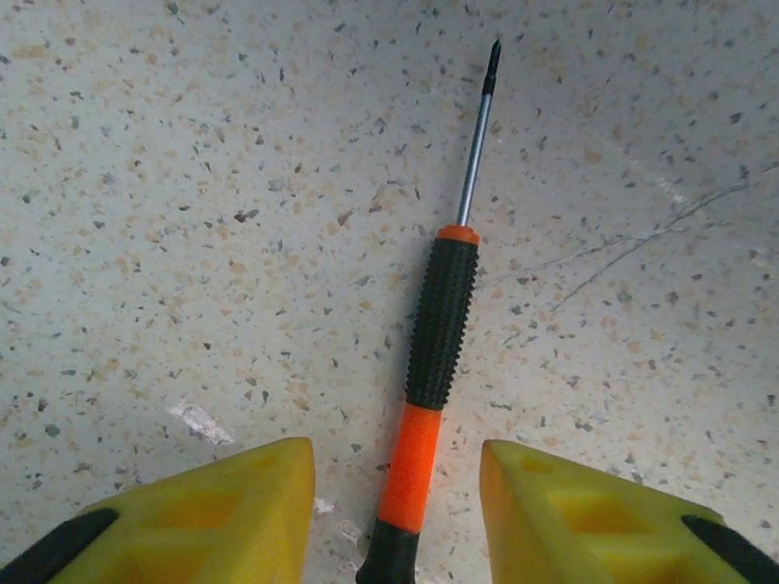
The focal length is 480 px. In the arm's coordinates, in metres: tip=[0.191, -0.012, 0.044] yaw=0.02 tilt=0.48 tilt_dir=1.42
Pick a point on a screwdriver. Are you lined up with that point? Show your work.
Screwdriver: at (447, 286)
Going straight down, the gripper lands at: (385, 418)
Offset right in the image ≈ 0.015 m
Offset up in the image ≈ 0.036 m
Image right, in the arm's axes = (cos(yaw), sin(yaw)) = (cos(0.02), sin(0.02)) = (1.000, 0.020)
Image up, in the arm's axes = (-sin(yaw), cos(yaw)) = (-0.020, 1.000)
Move = offset right * image right + offset up * image up = 0.015 * (1.000, 0.020) + 0.036 * (-0.020, 1.000) = (0.014, 0.036) m
Goal = tip + move = (0.191, -0.012) + (0.014, 0.036) = (0.205, 0.024) m
Length of the move = sqrt(0.014^2 + 0.036^2) = 0.039 m
Lined up (within 0.02 m)? 0.039 >= 0.02, so no
